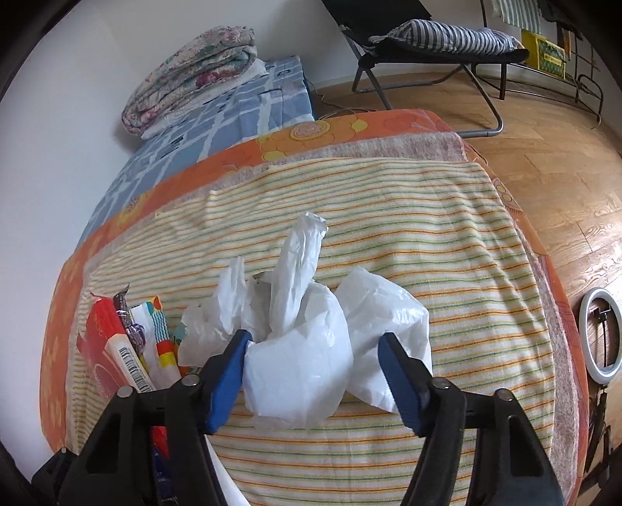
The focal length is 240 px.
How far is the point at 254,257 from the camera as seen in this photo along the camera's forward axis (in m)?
0.202

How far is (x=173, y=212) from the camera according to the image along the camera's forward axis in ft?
0.879

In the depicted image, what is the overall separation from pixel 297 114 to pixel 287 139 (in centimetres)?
12.5

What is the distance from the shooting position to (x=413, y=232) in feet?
0.564

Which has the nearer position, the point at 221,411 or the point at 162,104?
the point at 221,411

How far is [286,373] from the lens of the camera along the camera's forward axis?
96 mm

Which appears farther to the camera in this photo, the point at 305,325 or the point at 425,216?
the point at 425,216

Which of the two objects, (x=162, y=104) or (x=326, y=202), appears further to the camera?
(x=162, y=104)

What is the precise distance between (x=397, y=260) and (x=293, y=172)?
0.477ft

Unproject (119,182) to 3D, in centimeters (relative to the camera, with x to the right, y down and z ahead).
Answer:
(-77.7, -35.6, 68.1)

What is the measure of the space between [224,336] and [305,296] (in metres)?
0.056

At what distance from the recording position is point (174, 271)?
0.732 ft

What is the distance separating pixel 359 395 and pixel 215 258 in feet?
0.561

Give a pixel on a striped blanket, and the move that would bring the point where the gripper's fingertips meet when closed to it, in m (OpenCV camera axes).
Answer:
(446, 217), offset (0.110, -0.080, 0.044)

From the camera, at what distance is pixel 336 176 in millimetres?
223

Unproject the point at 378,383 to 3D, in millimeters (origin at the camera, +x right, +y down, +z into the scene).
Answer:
(35, 59, 113)

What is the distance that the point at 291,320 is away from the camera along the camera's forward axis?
108mm

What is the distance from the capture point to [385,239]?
0.175m

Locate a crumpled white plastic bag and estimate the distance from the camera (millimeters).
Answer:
[299, 369], 97 millimeters
